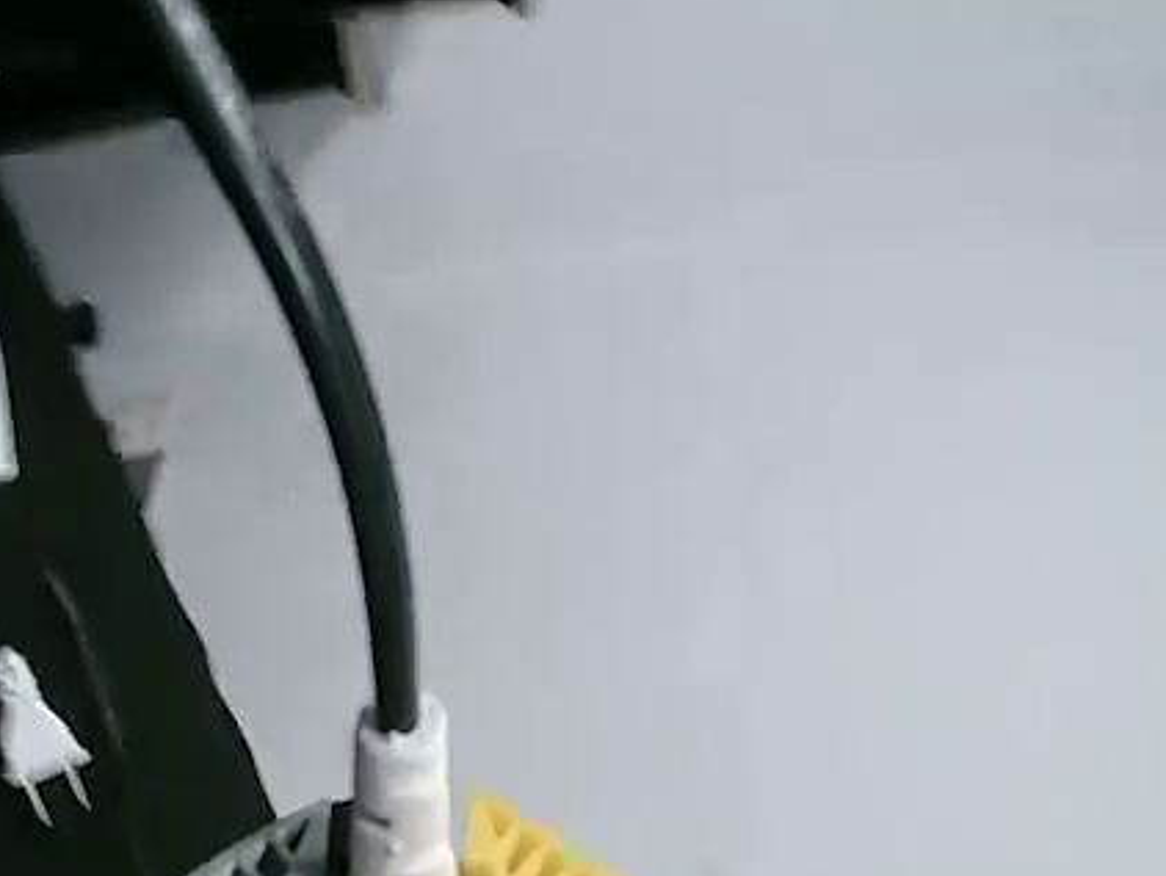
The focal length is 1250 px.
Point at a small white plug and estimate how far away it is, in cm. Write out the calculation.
Position in the image: (37, 739)
Edge pixels: (1, 754), (58, 715)
Apparent size = √((58 - 1)² + (754 - 715)²) = 69 px
Actual size ≈ 2.1 cm
Depth = focal length · actual size / apparent size = 1250 · 2.1 / 69 = 38.0 cm
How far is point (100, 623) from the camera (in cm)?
46.8
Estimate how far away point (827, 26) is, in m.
1.516
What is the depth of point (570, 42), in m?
1.607
